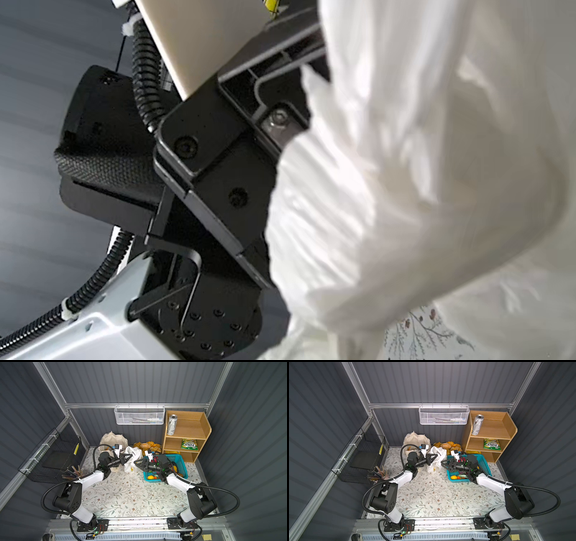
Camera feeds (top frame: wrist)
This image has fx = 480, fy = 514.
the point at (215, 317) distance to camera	27 centimeters
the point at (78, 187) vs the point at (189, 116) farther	The point at (78, 187)
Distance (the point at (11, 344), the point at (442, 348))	40 centimeters
